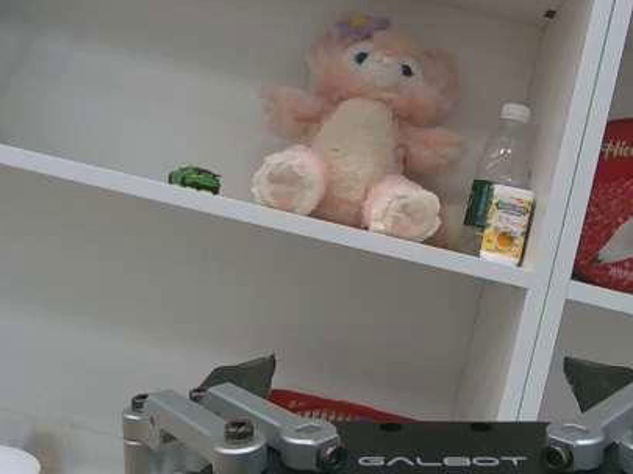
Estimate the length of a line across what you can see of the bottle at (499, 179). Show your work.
Actual size ~ 5.8 cm
Edge pixels: (477, 173), (526, 188)
Size in the image = sqrt((526 - 477)**2 + (188 - 173)**2) = 51 px
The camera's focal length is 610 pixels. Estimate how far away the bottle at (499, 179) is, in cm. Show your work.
Depth = focal length * actual size / size in the image = 610 * 5.8 / 51 = 69.4 cm
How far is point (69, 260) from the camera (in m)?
0.82
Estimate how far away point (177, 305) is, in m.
0.82
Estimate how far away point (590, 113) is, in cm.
59.5
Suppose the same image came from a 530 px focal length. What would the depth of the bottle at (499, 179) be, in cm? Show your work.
Depth = focal length * actual size / size in the image = 530 * 5.8 / 51 = 60.3 cm
